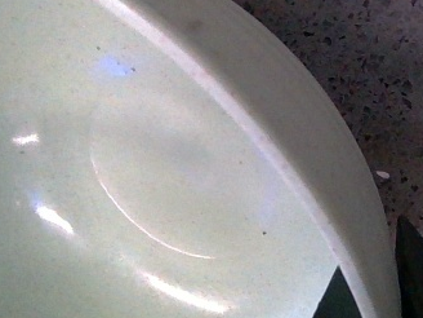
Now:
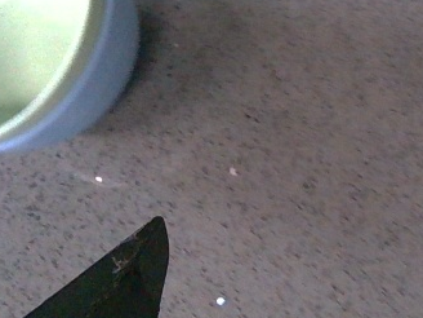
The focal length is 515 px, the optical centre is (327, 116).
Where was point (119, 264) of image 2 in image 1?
on the gripper
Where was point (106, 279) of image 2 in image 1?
on the gripper
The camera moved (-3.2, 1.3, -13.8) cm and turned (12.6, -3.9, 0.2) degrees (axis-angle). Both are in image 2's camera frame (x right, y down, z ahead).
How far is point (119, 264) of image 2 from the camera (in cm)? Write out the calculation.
Match in image 1: it moves with the camera, so can't triangulate
Estimated depth: about 8.3 cm
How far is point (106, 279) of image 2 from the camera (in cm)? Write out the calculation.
Match in image 1: it moves with the camera, so can't triangulate
Estimated depth: about 7.9 cm
